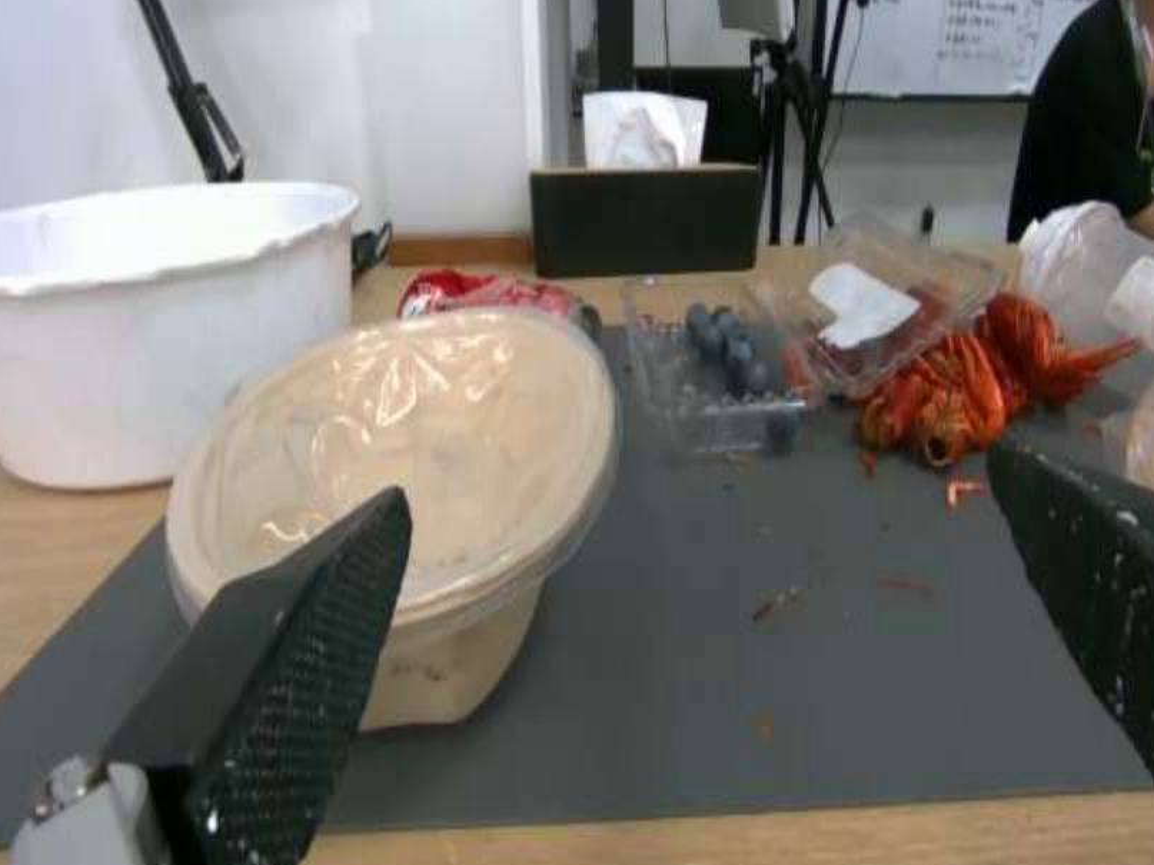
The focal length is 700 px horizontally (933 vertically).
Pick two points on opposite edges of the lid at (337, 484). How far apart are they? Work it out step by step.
Actual span ≈ 13.7 cm
Opposite edges: (168, 515), (617, 433)
Span in the image = √((617 − 168)² + (515 − 433)²) = 456 px
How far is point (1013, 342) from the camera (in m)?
0.431
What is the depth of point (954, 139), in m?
2.786
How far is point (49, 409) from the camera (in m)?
0.329
